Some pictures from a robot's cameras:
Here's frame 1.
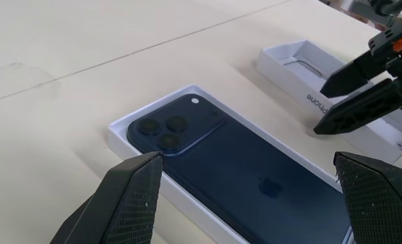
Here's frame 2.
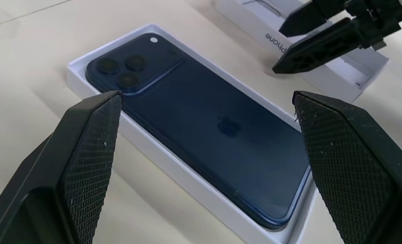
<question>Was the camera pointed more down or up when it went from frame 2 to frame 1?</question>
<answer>up</answer>
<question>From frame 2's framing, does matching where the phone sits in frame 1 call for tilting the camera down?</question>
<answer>no</answer>
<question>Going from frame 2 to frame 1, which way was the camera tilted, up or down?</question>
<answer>up</answer>
